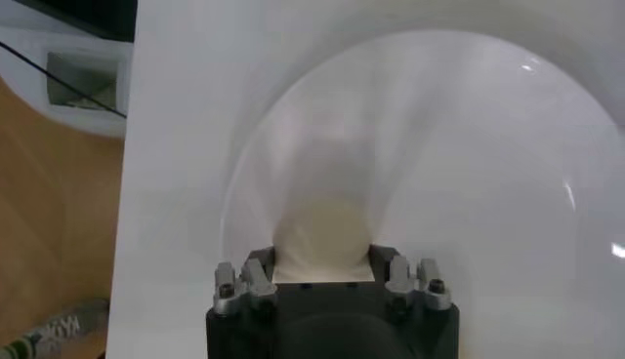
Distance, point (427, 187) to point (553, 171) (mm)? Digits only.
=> 98
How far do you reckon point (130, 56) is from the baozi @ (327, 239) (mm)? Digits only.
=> 772
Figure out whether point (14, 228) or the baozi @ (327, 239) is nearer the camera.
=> baozi @ (327, 239)
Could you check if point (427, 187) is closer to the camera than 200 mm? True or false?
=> False
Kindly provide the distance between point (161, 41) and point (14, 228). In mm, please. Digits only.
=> 1121
